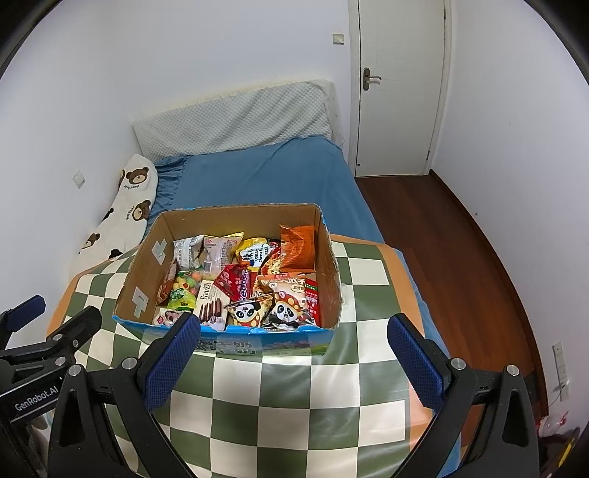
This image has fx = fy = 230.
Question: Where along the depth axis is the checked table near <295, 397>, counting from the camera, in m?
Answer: ~0.288 m

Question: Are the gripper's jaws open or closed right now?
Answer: They're open.

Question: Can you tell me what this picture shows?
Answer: A cardboard box full of colourful snack packets sits on a green-and-white checked surface beside a bed with blue bedding, with black robot grippers in the foreground.

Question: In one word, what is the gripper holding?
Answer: Nothing

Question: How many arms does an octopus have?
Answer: An octopus has eight arms.

